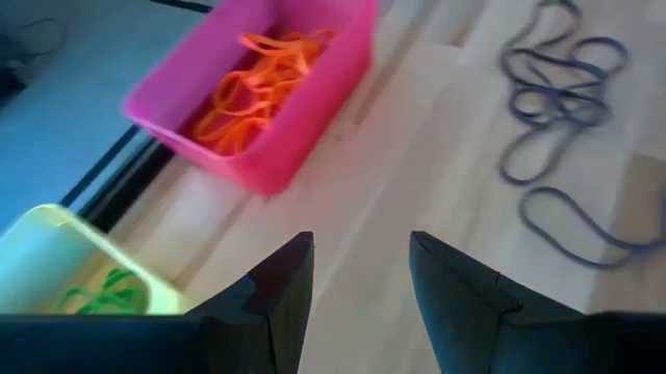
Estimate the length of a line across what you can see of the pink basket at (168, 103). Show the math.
Real span ≈ 13.5 cm
Opposite edges: (200, 25), (333, 116)
Span in pixels = √((333 - 200)² + (116 - 25)²) = 161 px
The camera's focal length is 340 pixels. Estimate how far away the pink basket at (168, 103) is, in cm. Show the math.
Distance from the camera = focal length × real span / span in pixels = 340 × 13.5 / 161 = 28.5 cm
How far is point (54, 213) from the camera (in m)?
0.211
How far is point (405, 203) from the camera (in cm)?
23.3
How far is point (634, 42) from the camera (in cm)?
25.9
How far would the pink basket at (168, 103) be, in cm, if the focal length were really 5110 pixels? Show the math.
Distance from the camera = focal length × real span / span in pixels = 5110 × 13.5 / 161 = 428.5 cm
